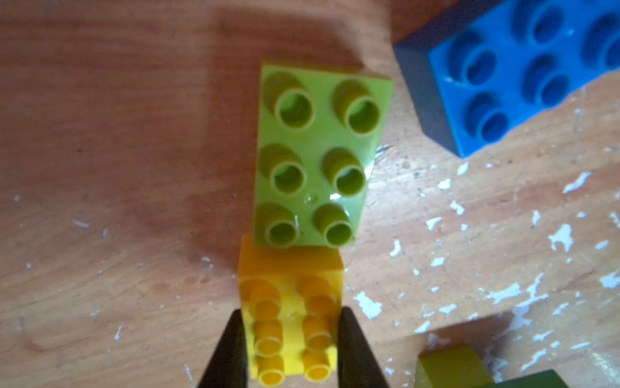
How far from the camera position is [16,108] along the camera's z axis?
6.7 centimetres

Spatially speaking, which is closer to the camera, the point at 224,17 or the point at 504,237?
the point at 224,17

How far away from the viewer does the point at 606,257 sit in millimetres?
152

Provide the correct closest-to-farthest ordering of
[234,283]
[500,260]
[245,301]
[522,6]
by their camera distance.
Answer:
[522,6]
[245,301]
[234,283]
[500,260]

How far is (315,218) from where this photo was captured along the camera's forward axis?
0.253 feet

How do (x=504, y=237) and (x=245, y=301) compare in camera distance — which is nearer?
(x=245, y=301)

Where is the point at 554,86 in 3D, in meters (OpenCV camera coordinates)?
(0.063, -0.026, 0.072)

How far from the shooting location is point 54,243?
0.088 meters

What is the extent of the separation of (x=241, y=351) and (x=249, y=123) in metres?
0.063

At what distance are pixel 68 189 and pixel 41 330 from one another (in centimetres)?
6.5

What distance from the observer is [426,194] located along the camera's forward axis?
0.356ft

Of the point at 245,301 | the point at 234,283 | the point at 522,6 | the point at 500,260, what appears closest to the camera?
the point at 522,6

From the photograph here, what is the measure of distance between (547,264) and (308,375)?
0.425ft

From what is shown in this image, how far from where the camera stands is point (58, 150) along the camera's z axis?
0.074m

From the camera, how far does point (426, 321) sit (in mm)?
150

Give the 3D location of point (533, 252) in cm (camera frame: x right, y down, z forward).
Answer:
(10.6, 2.6, 13.9)

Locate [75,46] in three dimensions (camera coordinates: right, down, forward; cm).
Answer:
(-6.0, -3.5, 6.3)

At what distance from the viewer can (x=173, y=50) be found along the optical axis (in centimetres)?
6.7

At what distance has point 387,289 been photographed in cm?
13.2

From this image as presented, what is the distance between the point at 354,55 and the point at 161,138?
0.062 metres

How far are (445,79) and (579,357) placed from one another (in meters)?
0.242

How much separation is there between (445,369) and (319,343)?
0.103m
